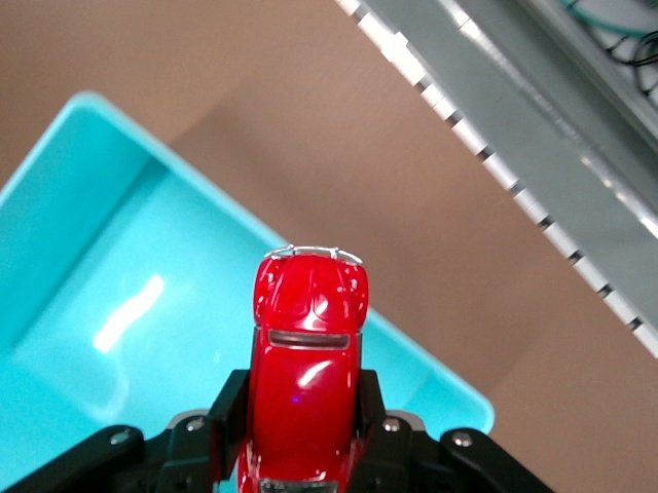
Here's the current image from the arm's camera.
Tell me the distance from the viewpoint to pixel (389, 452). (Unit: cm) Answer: Pixel (389, 452) appears at a camera distance of 10.3 cm.
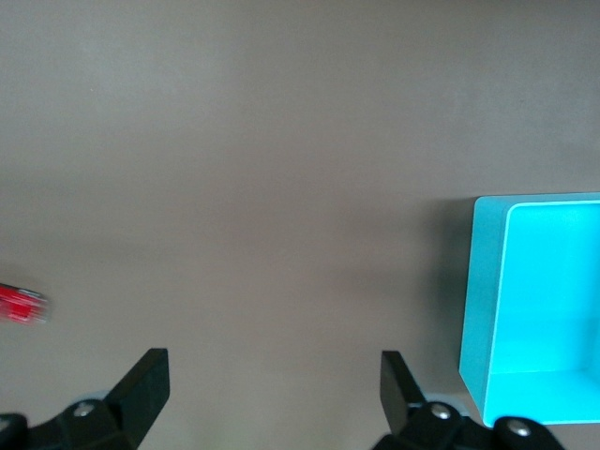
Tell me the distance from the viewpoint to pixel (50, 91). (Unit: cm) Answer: Pixel (50, 91) appears at a camera distance of 47.5 cm.
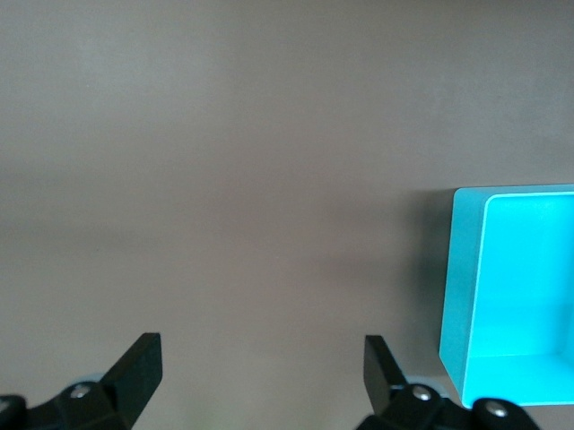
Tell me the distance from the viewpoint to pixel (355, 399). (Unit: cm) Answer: Pixel (355, 399) appears at a camera distance of 62.0 cm.
